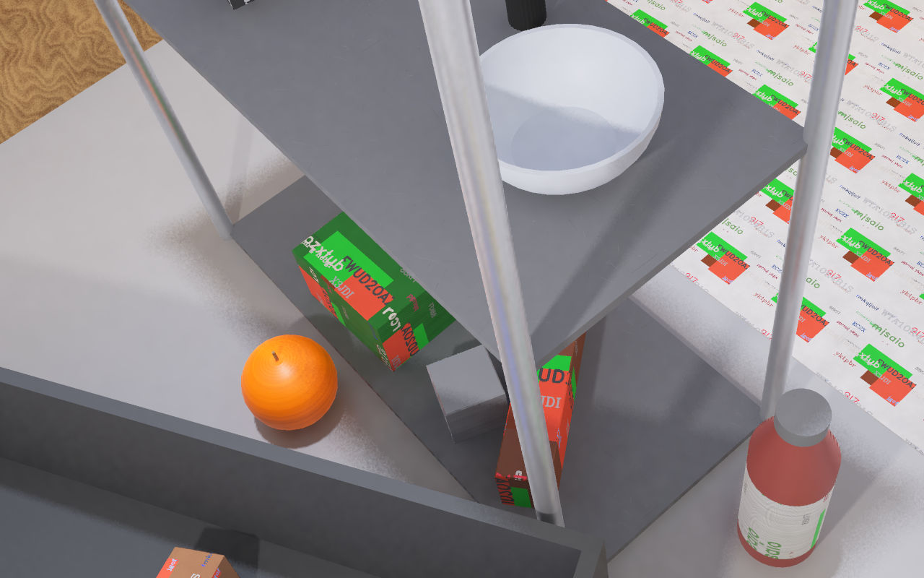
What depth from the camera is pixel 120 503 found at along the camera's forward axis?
82.5 centimetres

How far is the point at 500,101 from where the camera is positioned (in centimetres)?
57.0

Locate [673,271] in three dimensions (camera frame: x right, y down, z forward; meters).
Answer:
(0.170, -0.014, 0.875)

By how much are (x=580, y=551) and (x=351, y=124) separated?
261 millimetres

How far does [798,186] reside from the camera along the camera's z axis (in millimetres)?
573

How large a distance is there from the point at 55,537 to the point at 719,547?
19.11 inches

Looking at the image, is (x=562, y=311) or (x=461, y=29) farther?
(x=562, y=311)

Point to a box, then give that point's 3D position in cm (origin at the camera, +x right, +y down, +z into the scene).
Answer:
(369, 292), at (-6.9, 0.2, 82.1)

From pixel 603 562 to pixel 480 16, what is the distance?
1.039 feet

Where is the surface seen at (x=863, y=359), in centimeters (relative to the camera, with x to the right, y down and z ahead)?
(67.8, 11.9, 184.0)

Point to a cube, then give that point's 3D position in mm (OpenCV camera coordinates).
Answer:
(469,393), at (5, 74, 778)

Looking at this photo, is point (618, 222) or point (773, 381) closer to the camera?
point (618, 222)

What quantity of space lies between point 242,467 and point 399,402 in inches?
7.52

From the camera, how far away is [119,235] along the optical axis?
986mm

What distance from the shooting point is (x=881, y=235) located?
1976 millimetres

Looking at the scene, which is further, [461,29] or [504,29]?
[504,29]

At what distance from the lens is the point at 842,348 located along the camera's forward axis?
185.8 centimetres

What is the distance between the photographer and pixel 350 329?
873 mm

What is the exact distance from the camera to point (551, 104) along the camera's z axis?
0.58 metres
